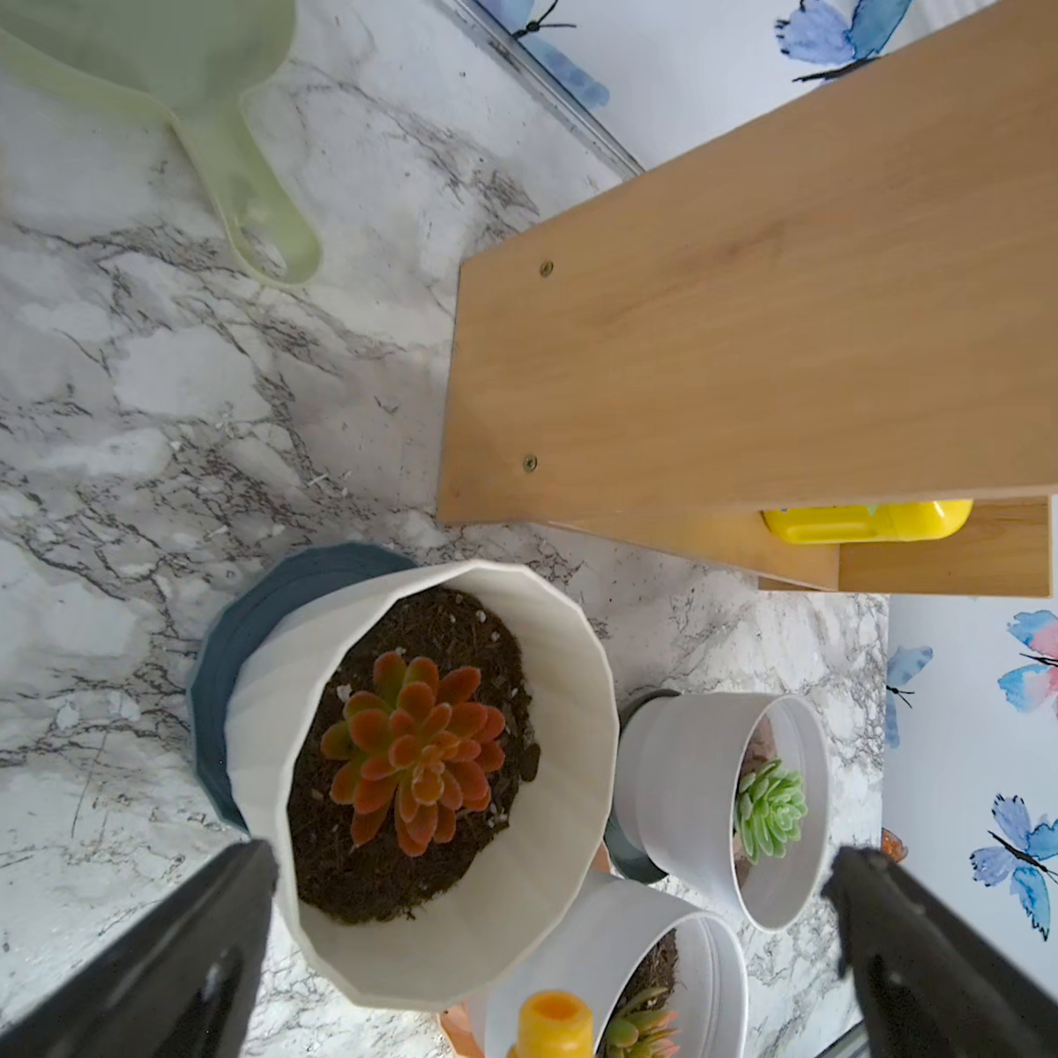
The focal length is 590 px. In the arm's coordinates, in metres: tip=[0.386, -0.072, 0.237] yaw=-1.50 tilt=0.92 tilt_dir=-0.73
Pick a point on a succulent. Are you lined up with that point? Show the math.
Succulent: pixel (416, 736)
Going straight down, the gripper lands at: (242, 730)
Error right in the image ≈ 0.044 m
Error up in the image ≈ -0.001 m
Image right, in the arm's axes = (cos(yaw), sin(yaw)) = (cos(-1.50), sin(-1.50)) = (0.071, -0.997)
Image up, in the arm's axes = (-sin(yaw), cos(yaw)) = (0.997, 0.071)
Move = error right × image right + error up × image up = 0.044 × (0.071, -0.997) + (-0.001) × (0.997, 0.071) = (0.002, -0.044) m
Target = tip + move = (0.386, -0.072) + (0.002, -0.044) = (0.388, -0.116) m
Length of the move = √(0.002² + (-0.044)²) = 0.044 m
Lined up (within 0.02 m)? 0.044 ≥ 0.02, so no
